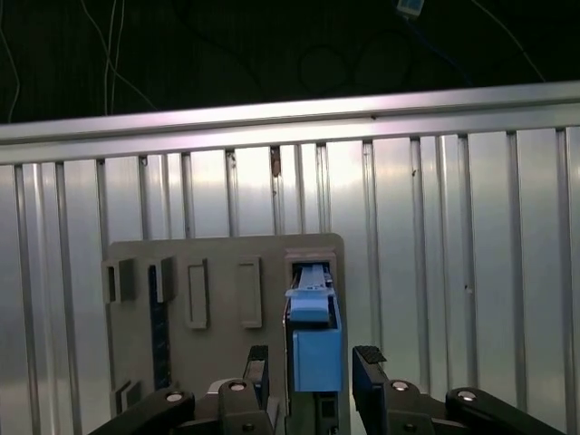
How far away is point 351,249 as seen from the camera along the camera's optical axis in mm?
308

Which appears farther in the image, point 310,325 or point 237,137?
point 237,137

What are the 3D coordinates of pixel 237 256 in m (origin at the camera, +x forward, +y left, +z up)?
(0.305, 0.043, -0.029)

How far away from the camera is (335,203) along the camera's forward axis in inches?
12.15

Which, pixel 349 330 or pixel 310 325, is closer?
pixel 310 325

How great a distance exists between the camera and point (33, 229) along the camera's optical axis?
1.078ft

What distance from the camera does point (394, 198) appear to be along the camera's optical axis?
30.6 centimetres

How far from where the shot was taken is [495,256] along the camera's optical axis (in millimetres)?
301

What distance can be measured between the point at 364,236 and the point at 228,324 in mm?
139

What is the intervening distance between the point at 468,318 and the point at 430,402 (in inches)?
8.90

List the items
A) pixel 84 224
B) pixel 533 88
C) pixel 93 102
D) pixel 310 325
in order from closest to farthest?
pixel 310 325 → pixel 533 88 → pixel 84 224 → pixel 93 102

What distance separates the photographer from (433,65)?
40.38 inches

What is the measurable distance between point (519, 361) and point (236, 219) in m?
0.27

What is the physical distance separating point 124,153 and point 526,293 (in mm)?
369

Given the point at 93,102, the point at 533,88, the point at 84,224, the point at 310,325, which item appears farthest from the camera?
the point at 93,102

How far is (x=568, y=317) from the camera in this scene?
296 millimetres

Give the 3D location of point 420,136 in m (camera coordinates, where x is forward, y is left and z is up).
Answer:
(0.304, -0.112, 0.073)

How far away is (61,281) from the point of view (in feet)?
1.08

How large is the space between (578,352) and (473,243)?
4.90 inches

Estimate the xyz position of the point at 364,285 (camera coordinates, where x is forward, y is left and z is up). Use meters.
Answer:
(0.307, -0.065, -0.054)

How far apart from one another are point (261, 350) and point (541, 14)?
1.30 meters

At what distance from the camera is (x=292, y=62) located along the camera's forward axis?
1.05 metres

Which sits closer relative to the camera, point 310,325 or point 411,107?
point 310,325
